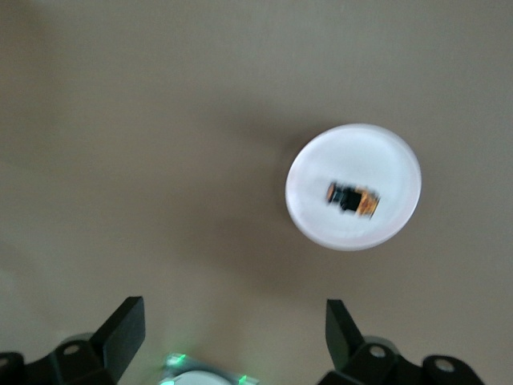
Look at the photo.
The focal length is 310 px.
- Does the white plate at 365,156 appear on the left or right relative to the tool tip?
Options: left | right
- right
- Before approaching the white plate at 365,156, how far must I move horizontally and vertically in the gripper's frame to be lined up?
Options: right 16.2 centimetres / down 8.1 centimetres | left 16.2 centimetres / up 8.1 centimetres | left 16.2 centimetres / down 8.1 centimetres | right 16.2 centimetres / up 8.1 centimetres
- right 16.2 centimetres / up 8.1 centimetres
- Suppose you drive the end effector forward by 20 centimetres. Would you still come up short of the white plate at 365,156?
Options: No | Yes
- Yes
